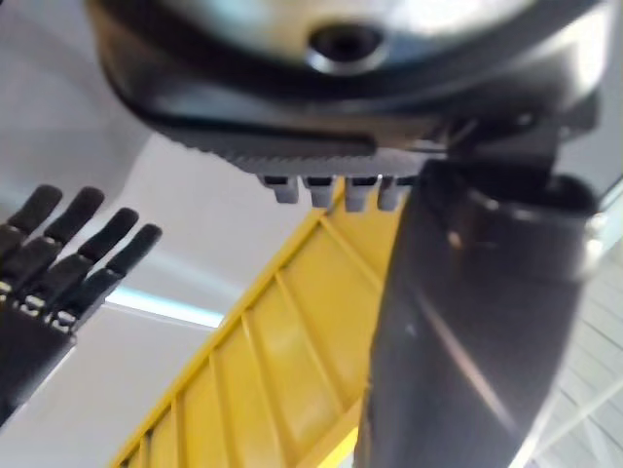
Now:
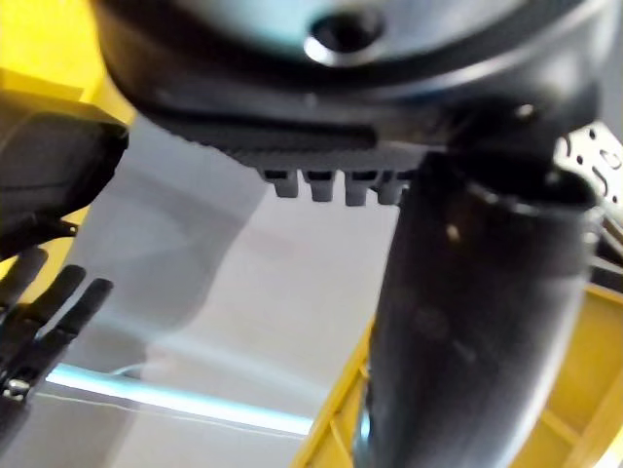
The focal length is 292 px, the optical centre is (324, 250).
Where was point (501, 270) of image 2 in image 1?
on the gripper
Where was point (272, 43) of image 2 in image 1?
moved
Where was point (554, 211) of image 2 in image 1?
on the gripper
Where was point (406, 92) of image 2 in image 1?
on the gripper
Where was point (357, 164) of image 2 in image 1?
on the gripper
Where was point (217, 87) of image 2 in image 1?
on the gripper
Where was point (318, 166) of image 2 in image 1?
on the gripper
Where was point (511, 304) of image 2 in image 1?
on the gripper
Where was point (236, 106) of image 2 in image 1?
on the gripper
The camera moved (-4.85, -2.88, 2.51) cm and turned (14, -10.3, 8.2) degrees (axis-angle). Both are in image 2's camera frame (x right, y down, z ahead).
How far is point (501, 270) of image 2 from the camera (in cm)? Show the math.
In image 1: it moves with the camera, so can't triangulate
Estimated depth ≈ 4.8 cm
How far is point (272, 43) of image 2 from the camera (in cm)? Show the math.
In image 1: it moved, so can't triangulate
Estimated depth ≈ 4.4 cm
